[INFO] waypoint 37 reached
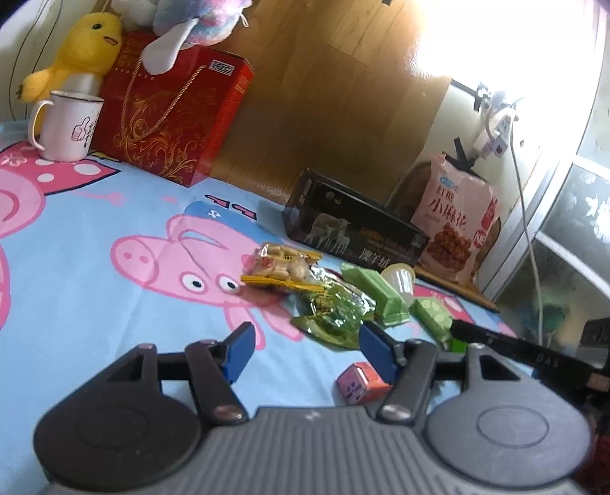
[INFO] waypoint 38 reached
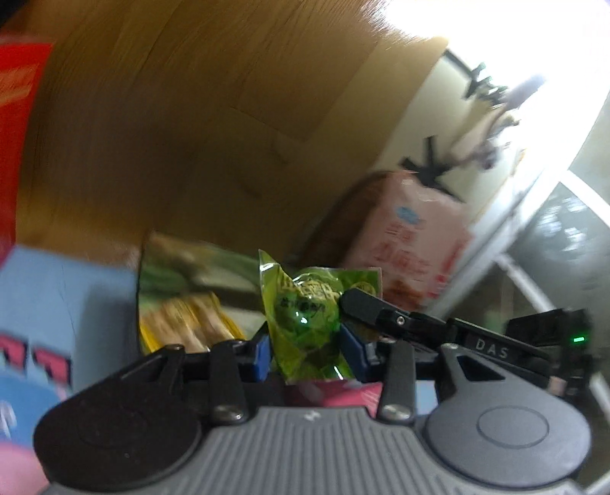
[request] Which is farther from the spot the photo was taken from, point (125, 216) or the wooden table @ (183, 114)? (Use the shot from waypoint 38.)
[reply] point (125, 216)
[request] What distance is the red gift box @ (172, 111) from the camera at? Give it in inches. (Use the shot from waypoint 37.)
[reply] 12.3 inches
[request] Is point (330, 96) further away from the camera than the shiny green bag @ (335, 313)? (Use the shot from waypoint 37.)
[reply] yep
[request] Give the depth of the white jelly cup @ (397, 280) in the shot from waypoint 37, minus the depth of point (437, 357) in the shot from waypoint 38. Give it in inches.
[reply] 9.2 inches
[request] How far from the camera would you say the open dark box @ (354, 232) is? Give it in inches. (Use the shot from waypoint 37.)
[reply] 14.8 inches
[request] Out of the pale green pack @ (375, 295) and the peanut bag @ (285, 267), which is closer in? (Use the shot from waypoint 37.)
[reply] the peanut bag
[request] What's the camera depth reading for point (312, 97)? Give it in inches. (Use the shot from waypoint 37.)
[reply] 17.4 inches
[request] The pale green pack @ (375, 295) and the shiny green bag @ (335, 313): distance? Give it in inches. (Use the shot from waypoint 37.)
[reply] 3.0 inches
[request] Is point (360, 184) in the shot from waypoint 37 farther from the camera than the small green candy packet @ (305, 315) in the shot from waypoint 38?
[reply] yep
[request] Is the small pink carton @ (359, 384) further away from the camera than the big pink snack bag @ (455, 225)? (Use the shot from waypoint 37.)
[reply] nope
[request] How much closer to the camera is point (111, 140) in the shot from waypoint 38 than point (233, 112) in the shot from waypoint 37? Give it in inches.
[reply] 7.8 inches
